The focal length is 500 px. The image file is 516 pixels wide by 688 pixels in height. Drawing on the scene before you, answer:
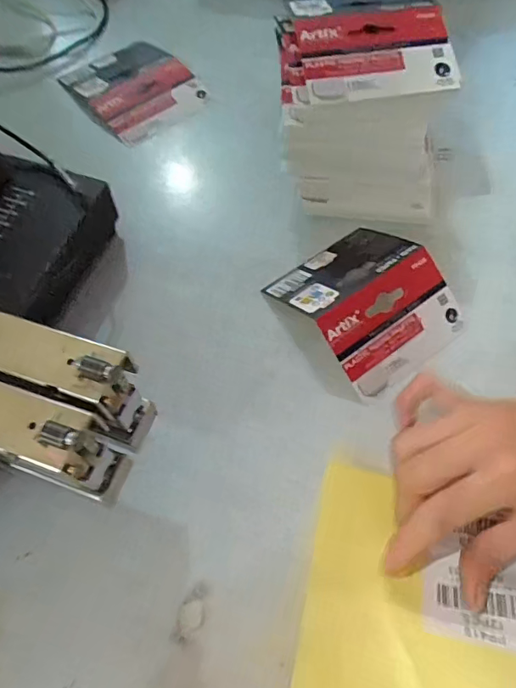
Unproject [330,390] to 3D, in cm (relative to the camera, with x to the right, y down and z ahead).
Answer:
(4.8, 3.1, 32.7)

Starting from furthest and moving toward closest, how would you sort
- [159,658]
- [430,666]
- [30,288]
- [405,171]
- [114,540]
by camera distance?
[405,171], [30,288], [114,540], [159,658], [430,666]

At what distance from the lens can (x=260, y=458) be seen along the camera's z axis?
0.304 metres

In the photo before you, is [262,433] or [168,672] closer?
[168,672]

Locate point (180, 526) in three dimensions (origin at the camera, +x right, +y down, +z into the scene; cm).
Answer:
(-4.5, 10.5, 28.6)

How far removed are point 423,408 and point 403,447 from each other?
0.087 feet

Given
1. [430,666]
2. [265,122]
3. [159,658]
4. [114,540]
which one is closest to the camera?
[430,666]

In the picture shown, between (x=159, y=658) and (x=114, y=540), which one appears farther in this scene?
(x=114, y=540)

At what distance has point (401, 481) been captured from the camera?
260 mm

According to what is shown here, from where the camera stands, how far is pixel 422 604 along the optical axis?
0.846ft

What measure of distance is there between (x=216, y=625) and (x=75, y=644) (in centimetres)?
7.5

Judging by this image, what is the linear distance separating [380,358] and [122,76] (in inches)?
14.38

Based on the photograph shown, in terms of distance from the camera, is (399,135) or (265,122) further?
(265,122)

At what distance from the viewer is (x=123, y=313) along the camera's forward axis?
1.146 ft

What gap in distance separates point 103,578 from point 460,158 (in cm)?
41.8

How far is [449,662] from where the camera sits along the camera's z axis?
0.233 metres

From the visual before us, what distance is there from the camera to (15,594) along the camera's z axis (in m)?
0.270

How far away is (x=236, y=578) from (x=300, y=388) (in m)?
0.120

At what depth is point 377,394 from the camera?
0.319 metres

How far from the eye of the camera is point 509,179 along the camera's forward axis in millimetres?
418

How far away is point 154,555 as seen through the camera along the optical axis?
281 mm

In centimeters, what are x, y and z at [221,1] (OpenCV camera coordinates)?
(-4.1, -38.5, 55.6)

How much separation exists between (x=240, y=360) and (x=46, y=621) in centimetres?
18.6
